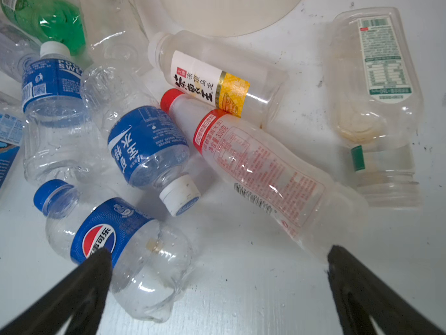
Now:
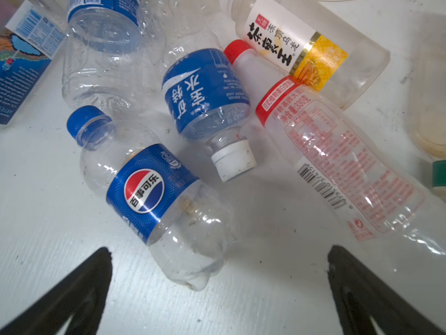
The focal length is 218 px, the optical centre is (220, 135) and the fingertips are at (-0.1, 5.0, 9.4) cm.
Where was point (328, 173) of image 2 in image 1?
[252, 187]
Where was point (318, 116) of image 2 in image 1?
[235, 141]
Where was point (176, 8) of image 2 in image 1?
[110, 79]
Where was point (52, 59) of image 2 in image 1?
[20, 145]
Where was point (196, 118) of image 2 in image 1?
[135, 169]
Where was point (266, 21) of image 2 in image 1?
[184, 71]
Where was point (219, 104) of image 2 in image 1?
[153, 152]
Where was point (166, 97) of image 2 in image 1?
[112, 156]
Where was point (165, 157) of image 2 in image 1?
[118, 209]
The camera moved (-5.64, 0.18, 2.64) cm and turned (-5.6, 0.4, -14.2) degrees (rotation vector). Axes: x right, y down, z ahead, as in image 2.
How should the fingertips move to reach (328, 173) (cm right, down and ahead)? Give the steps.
Same point in image 1: (252, 187)
Lens distortion: small
Corrected for the turn = (252, 187) rotated by (5.6, -0.4, 14.2) degrees = (239, 171)
Shift in x = 239 - 328 = -89 px
Pixels from centre = 239 - 220 = 19 px
Depth = (focal length · move right - pixels from centre · move ahead) / shift = (218 · (-5.64) - 19 · 2.64) / (-89) = (-1229.52 - 50.16) / (-89) = -1279.68 / (-89) = 14.4 cm
Right of the camera = (x - centre x) · depth / focal length = (328 - 220) · 14.4 / 218 = 7.1 cm
Down from the camera = (y - centre y) · depth / focal length = (173 - 135) · 14.4 / 218 = 2.5 cm
Offset = (right, down, depth) - fingertips = (7.1, 2.5, 14.4) - (-0.1, 5.0, 9.4) = (7.2, -2.5, 5.0) cm
Is that point where the fingertips would close? no
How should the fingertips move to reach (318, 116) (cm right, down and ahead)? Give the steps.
Same point in image 1: (235, 141)
Lens distortion: small
Corrected for the turn = (235, 141) rotated by (5.6, -0.4, 14.2) degrees = (234, 123)
Shift in x = 234 - 318 = -84 px
Pixels from centre = 234 - 220 = 14 px
Depth = (focal length · move right - pixels from centre · move ahead) / shift = (218 · (-5.64) - 14 · 2.64) / (-84) = (-1229.52 - 36.96) / (-84) = -1266.48 / (-84) = 15.1 cm
Right of the camera = (x - centre x) · depth / focal length = (318 - 220) · 15.1 / 218 = 6.8 cm
Down from the camera = (y - centre y) · depth / focal length = (116 - 135) · 15.1 / 218 = -1.3 cm
Offset = (right, down, depth) - fingertips = (6.8, -1.3, 15.1) - (-0.1, 5.0, 9.4) = (6.9, -6.3, 5.7) cm
Is that point where the fingertips would close? no
